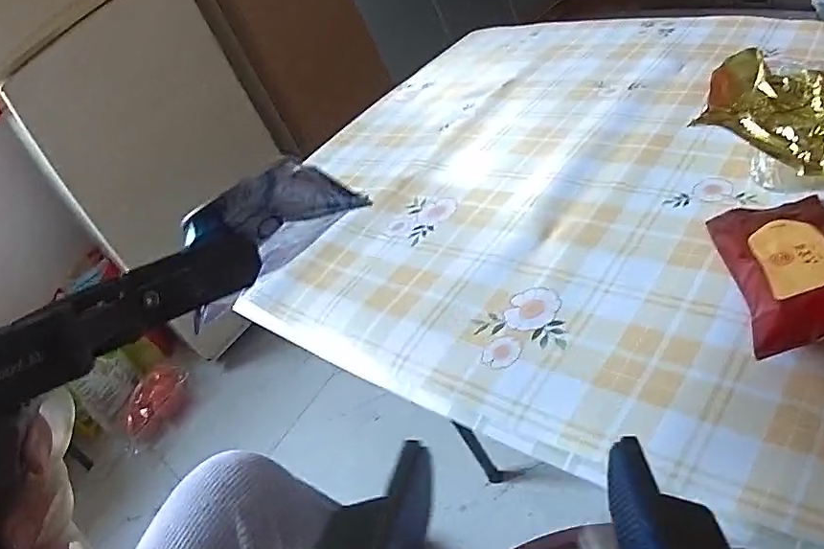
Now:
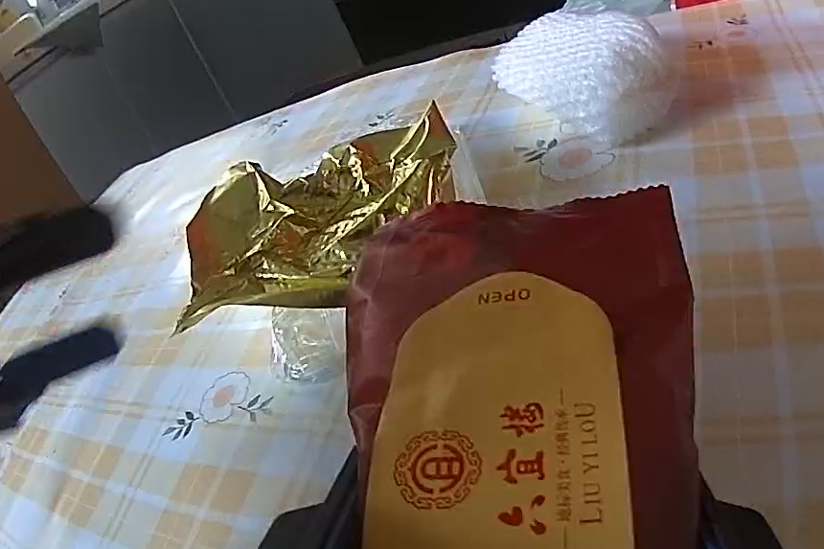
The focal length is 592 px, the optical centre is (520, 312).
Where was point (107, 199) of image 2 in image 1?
[476, 47]
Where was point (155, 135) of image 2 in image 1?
[440, 5]
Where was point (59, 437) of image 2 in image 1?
[532, 196]
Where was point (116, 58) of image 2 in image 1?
out of view
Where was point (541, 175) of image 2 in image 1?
out of view
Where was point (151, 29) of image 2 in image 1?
out of view
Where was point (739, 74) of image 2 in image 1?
out of view
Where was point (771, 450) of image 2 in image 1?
out of view
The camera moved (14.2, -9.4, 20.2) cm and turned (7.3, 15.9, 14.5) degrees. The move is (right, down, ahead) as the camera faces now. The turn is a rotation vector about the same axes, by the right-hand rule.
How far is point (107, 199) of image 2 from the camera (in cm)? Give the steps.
Match in image 1: (476, 47)
Lens distortion: too large to triangulate
Estimated depth ≈ 60.1 cm
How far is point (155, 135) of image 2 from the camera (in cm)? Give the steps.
Match in image 1: (440, 5)
Lens distortion: too large to triangulate
Estimated depth ≈ 143.0 cm
